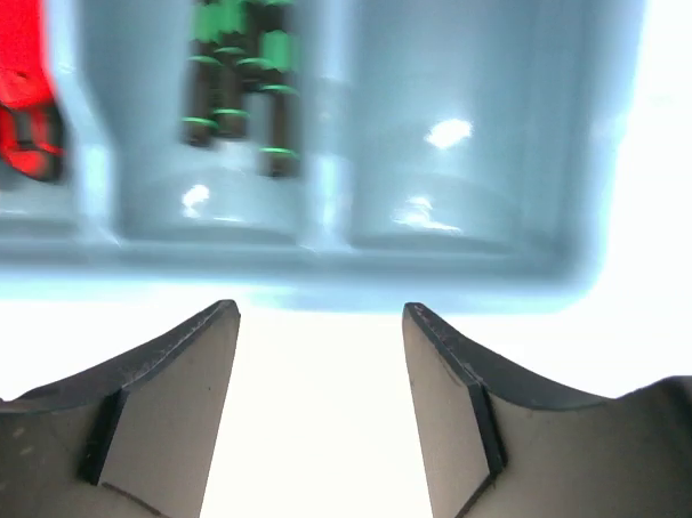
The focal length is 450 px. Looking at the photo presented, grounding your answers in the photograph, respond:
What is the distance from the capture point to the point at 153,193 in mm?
257

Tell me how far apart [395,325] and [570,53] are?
180 millimetres

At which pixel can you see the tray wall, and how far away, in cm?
(318, 265), 21.9 cm

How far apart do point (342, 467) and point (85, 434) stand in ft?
0.915

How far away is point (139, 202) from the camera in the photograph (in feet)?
0.827

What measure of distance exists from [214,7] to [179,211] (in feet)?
0.379

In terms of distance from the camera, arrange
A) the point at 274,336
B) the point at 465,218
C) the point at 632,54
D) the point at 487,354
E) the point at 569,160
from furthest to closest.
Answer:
the point at 274,336 > the point at 465,218 > the point at 569,160 > the point at 632,54 > the point at 487,354

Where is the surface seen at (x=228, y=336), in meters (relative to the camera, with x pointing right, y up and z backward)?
(-0.037, -0.024, -0.139)

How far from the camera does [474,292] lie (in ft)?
0.659

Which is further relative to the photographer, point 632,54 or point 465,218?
point 465,218

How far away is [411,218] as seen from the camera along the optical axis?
27.3cm

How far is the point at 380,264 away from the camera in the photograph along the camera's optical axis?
21.8 cm

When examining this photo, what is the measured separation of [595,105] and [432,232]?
0.355 feet

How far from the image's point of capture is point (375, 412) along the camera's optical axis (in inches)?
11.96

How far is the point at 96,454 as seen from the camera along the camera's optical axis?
63 millimetres

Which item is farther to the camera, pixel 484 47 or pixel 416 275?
pixel 484 47

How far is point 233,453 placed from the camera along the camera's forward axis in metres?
0.305

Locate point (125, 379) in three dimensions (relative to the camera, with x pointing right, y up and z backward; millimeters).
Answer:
(-41, -22, -81)
